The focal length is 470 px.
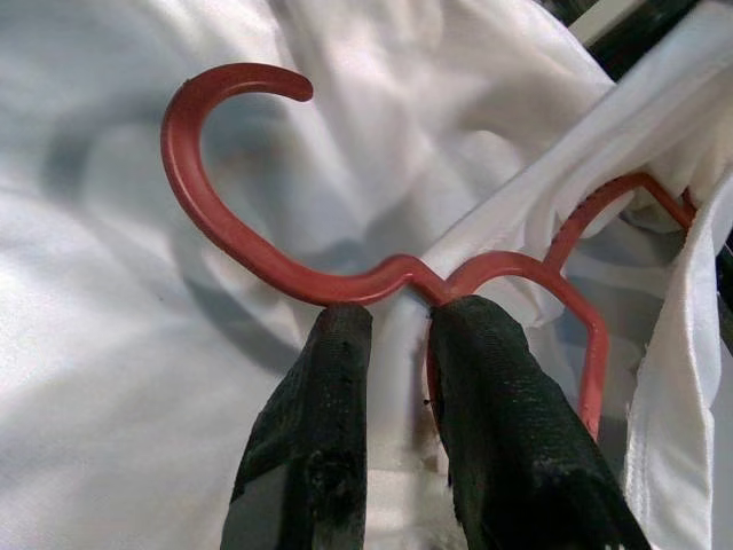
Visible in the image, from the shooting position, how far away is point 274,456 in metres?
0.06

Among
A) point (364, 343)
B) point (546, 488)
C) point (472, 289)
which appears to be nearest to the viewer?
point (546, 488)

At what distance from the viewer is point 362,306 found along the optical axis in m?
0.10

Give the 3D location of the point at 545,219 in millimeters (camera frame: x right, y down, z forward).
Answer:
(54, -16, 139)

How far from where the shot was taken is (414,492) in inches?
3.96

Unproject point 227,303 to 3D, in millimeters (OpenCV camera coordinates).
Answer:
(-37, 8, 121)

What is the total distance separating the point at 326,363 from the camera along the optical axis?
73mm

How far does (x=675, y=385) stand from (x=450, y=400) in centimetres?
10.9

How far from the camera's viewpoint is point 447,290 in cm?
10.6

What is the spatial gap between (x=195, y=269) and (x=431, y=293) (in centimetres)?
6.2

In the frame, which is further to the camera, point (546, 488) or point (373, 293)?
point (373, 293)

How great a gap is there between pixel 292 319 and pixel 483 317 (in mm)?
60

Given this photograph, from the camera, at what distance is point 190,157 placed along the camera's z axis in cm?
8.9

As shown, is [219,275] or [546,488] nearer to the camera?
[546,488]

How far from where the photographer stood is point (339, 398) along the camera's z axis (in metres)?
0.07

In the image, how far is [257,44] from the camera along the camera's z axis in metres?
0.17

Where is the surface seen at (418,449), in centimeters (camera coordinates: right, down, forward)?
(1.1, 3.9, 10.1)

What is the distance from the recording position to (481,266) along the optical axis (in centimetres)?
11.9

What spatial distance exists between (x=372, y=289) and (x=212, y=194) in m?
0.04

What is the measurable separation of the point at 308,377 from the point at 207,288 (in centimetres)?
6.1

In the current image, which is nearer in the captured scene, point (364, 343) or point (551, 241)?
point (364, 343)

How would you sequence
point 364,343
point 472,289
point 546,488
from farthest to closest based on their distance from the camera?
point 472,289 > point 364,343 > point 546,488

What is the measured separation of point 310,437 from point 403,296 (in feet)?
0.16
